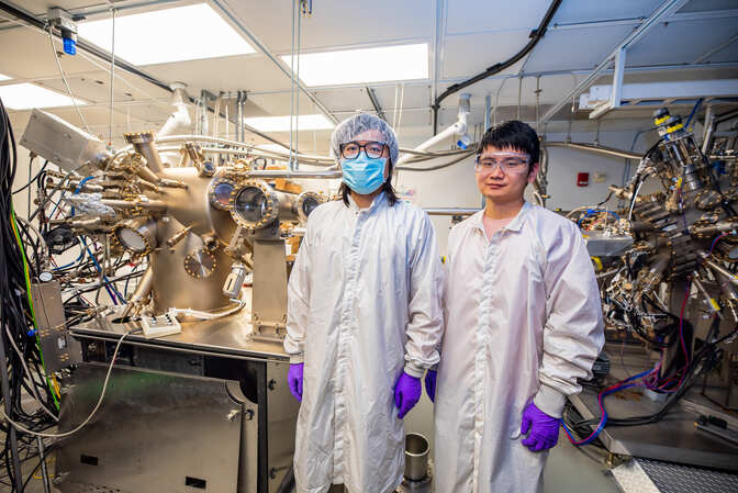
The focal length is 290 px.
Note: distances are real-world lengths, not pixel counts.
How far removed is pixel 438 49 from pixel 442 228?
2.66 meters

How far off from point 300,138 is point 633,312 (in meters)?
4.03

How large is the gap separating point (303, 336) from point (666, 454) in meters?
1.99

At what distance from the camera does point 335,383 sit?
977mm

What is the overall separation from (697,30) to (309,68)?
2.44m

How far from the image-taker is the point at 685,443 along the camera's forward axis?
1527 mm

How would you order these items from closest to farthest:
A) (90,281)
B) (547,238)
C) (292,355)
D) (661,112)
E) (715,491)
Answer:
(547,238) < (292,355) < (715,491) < (661,112) < (90,281)

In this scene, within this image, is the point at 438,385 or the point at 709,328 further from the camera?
the point at 709,328

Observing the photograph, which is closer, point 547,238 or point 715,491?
point 547,238

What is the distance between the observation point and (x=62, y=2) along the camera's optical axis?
1.49m

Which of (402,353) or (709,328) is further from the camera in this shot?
(709,328)

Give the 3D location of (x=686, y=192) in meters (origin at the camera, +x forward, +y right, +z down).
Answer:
(1.66, 1.84, -0.31)

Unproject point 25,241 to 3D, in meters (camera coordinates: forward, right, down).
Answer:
(1.30, -1.55, -0.02)

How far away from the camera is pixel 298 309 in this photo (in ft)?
3.64

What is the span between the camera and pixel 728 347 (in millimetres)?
1657

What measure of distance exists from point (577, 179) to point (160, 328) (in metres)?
4.80

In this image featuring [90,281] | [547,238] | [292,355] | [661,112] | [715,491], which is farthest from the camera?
[90,281]

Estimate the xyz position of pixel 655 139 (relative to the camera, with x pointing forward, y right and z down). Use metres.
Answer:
(3.71, 3.69, -1.38)

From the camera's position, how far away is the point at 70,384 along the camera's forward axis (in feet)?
4.36

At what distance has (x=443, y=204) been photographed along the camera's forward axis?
4.36 m

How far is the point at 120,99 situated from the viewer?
271cm

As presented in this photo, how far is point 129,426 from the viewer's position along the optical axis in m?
1.29

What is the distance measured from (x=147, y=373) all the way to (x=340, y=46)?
2.13 meters
